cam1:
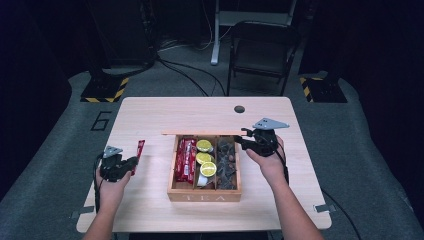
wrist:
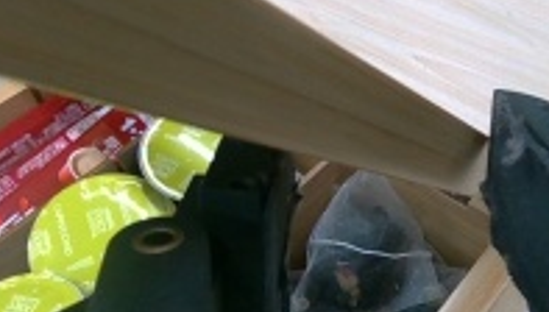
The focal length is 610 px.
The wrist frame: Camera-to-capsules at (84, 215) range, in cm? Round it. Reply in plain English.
23 centimetres or so.

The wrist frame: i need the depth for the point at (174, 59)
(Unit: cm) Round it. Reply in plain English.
Its depth is about 5 centimetres.

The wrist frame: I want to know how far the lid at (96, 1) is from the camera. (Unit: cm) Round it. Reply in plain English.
Around 5 centimetres.

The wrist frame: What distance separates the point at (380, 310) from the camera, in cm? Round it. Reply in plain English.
It's 21 centimetres away.

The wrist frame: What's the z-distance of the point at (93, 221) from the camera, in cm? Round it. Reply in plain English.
23 centimetres, roughly.

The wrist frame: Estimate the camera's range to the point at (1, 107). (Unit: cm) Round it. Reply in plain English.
28 centimetres, roughly.

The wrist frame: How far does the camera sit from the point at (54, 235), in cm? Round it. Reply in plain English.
23 centimetres, roughly.

